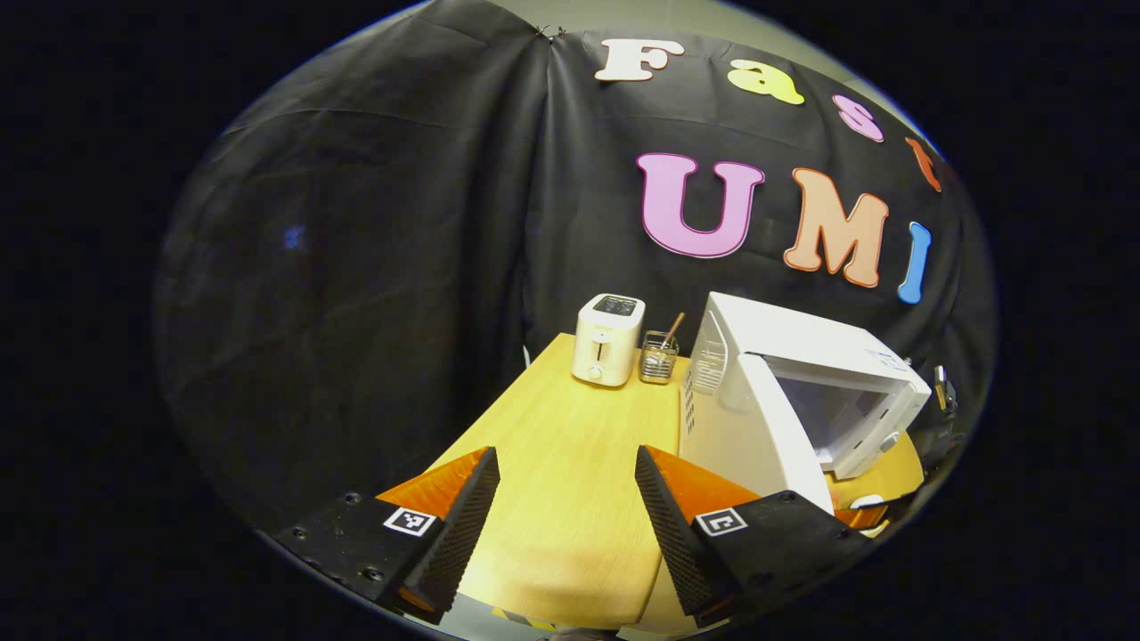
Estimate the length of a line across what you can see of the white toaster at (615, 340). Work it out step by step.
Actual span: about 12.5 cm
Endpoints: (575, 333), (637, 344)
Apparent span = sqrt((637 - 575)^2 + (344 - 333)^2) = 63 px
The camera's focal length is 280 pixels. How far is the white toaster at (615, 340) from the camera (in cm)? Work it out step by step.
Distance from the camera = focal length * actual span / apparent span = 280 * 12.5 / 63 = 55.6 cm
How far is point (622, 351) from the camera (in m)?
0.55
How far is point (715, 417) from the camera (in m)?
0.28
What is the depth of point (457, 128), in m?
0.42
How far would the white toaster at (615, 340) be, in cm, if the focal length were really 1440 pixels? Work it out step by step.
Distance from the camera = focal length * actual span / apparent span = 1440 * 12.5 / 63 = 285.7 cm
